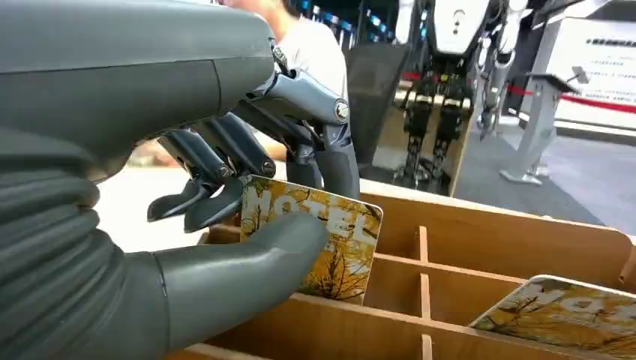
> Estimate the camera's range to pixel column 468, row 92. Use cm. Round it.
From the lens, pixel column 468, row 92 is about 215 centimetres away.
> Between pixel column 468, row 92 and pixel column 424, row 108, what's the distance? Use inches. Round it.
Straight-line distance, pixel column 468, row 92 to pixel column 424, row 108: 13 inches.
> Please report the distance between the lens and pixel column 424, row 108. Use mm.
From where the picture was taken, pixel column 424, row 108 is about 2099 millimetres away.
